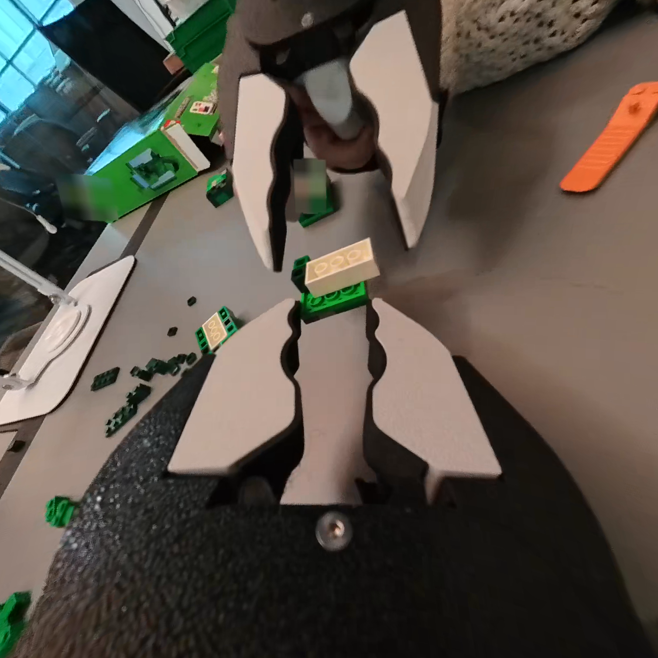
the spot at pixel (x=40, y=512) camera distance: 0.24 m
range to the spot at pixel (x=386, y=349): 0.10 m
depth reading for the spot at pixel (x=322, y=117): 0.18 m
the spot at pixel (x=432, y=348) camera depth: 0.10 m
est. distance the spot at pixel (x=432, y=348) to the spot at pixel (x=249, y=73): 0.15 m
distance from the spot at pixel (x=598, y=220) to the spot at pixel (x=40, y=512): 0.42 m
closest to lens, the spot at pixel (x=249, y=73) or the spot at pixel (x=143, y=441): The spot at pixel (x=143, y=441)
